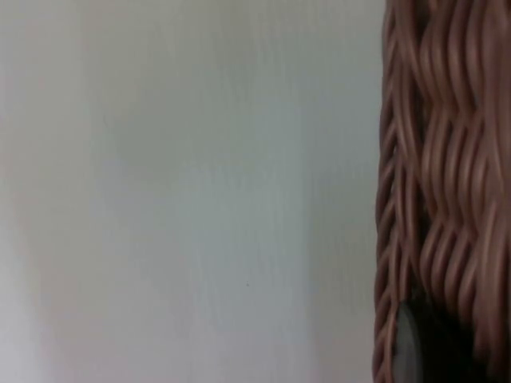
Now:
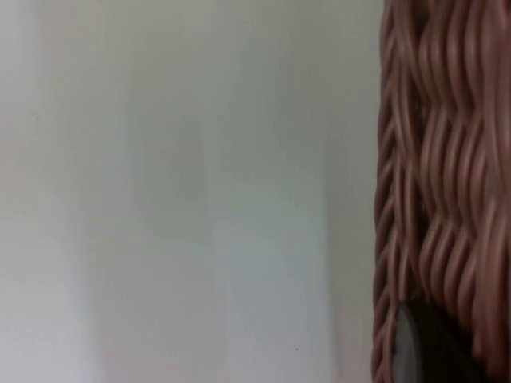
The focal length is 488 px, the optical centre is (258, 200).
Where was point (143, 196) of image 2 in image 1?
[69, 143]
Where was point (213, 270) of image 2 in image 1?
[157, 217]
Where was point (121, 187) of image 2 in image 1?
[43, 135]
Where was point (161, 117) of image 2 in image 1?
[79, 55]
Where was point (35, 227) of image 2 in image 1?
out of view
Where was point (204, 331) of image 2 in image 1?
[154, 278]
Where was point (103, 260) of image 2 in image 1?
[33, 214]
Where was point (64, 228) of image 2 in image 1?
out of view
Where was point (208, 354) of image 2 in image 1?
[161, 301]
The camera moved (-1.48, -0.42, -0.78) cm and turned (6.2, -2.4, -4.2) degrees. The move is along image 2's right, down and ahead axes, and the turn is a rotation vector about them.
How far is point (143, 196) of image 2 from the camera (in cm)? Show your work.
Match in image 1: (69, 143)
Lens distortion: small
Without the rotation = (69, 143) rotated by (-6.2, 2.4, 4.2) degrees = (96, 184)
Disparity in x = 96 − 143 = -47 px
Pixels from centre = 96 − 258 = -162 px
Depth = (focal length × move right − pixels from centre × move ahead) ÷ disparity = (488 × (-1.48) − (-162) × (-0.78)) ÷ (-47) = (-722.24 − 126.36) ÷ (-47) = -848.6 ÷ (-47) = 18.1 cm
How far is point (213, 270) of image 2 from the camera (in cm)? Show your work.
Match in image 1: (157, 217)
Lens distortion: small
Without the rotation = (157, 217) rotated by (-6.2, 2.4, 4.2) degrees = (174, 263)
Disparity in x = 174 − 213 = -39 px
Pixels from centre = 174 − 258 = -84 px
Depth = (focal length × move right − pixels from centre × move ahead) ÷ disparity = (488 × (-1.48) − (-84) × (-0.78)) ÷ (-39) = (-722.24 − 65.52) ÷ (-39) = -787.76 ÷ (-39) = 20.2 cm
